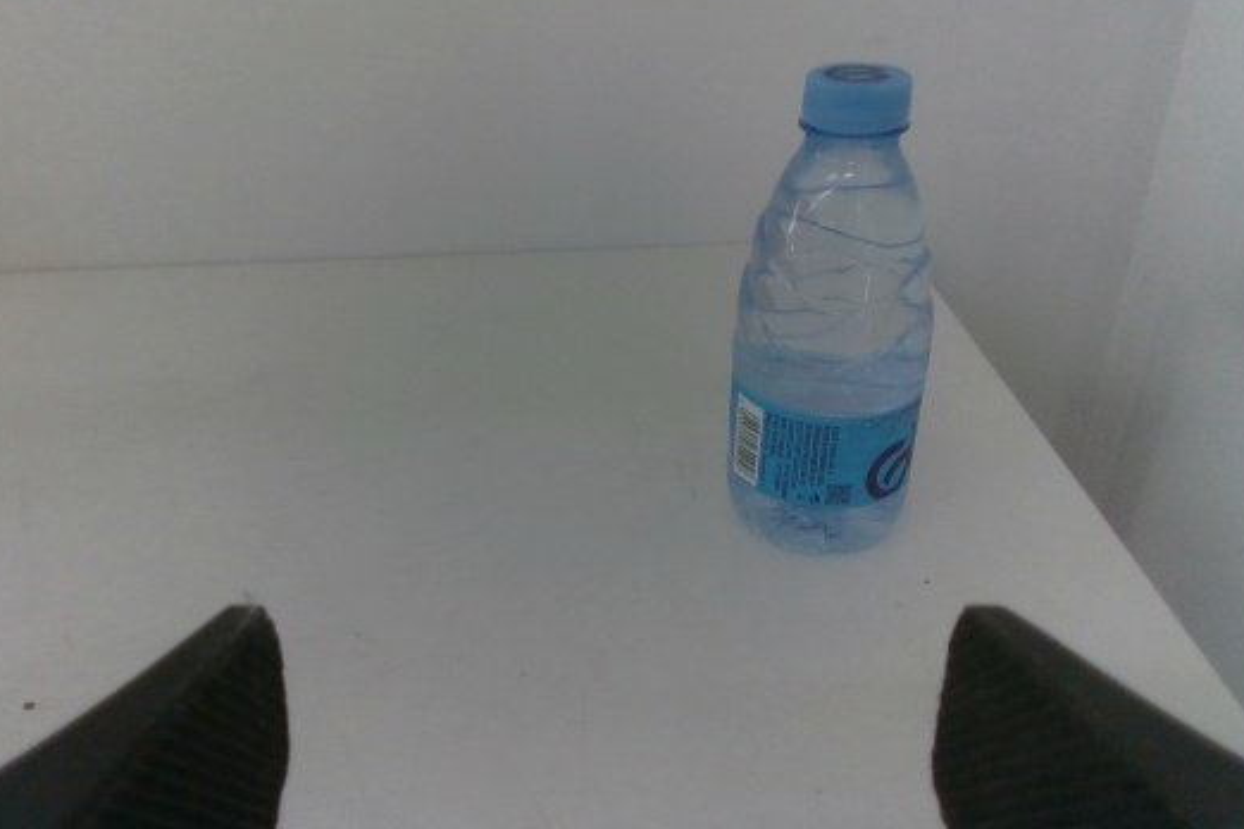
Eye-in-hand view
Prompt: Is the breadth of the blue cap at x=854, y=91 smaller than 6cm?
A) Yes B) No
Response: A)

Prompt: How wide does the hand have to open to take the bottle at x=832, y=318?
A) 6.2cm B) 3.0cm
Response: A)

